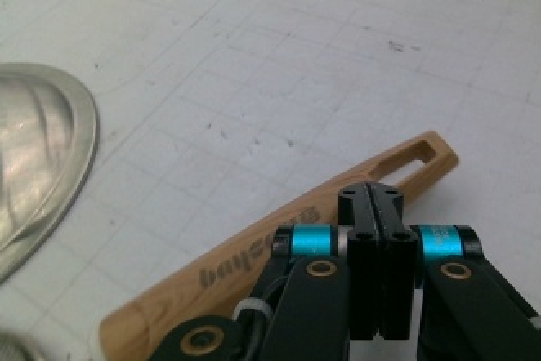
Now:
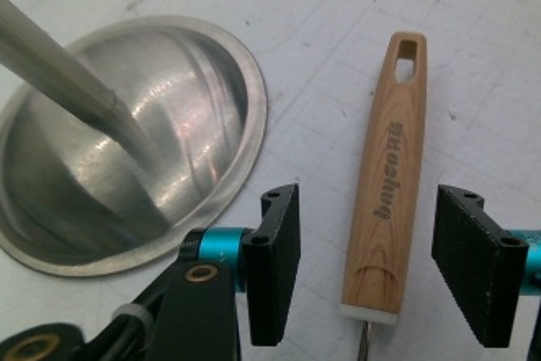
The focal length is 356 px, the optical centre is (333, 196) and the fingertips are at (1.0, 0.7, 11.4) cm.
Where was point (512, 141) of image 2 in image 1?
[349, 163]
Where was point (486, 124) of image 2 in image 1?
[323, 148]
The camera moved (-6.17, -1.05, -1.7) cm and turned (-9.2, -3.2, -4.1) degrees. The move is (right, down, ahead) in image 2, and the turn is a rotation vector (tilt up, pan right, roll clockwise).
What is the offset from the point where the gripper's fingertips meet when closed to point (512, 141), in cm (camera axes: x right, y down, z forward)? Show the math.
Same point in image 1: (349, 163)
Lens distortion: small
With the camera's turn undone = (349, 163) rotated by (9.2, 3.2, 4.1) degrees = (374, 106)
Parallax in x = 374 - 512 = -138 px
Pixels from centre = 374 - 333 = 41 px
Depth = (focal length × move right - pixels from centre × move ahead) / parallax = (356 × (-6.17) - 41 × (-1.7)) / (-138) = (-2196.52 - (-69.7)) / (-138) = -2126.82 / (-138) = 15.4 cm
Right of the camera = (x - centre x) × depth / focal length = (512 - 333) × 15.4 / 356 = 7.7 cm
Down from the camera = (y - centre y) × depth / focal length = (141 - 196) × 15.4 / 356 = -2.4 cm
Offset = (right, down, depth) - fingertips = (7.7, -2.4, 15.4) - (1.0, 0.7, 11.4) = (6.7, -3.1, 4.0) cm
Would the fingertips close on that exact spot? no
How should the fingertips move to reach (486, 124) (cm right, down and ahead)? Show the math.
Same point in image 1: (323, 148)
Lens distortion: small
With the camera's turn undone = (323, 148) rotated by (9.2, 3.2, 4.1) degrees = (349, 88)
Parallax in x = 349 - 486 = -137 px
Pixels from centre = 349 - 333 = 16 px
Depth = (focal length × move right - pixels from centre × move ahead) / parallax = (356 × (-6.17) - 16 × (-1.7)) / (-137) = (-2196.52 - (-27.2)) / (-137) = -2169.32 / (-137) = 15.8 cm
Right of the camera = (x - centre x) × depth / focal length = (486 - 333) × 15.8 / 356 = 6.8 cm
Down from the camera = (y - centre y) × depth / focal length = (124 - 196) × 15.8 / 356 = -3.2 cm
Offset = (right, down, depth) - fingertips = (6.8, -3.2, 15.8) - (1.0, 0.7, 11.4) = (5.8, -3.9, 4.4) cm
Would the fingertips close on that exact spot? no
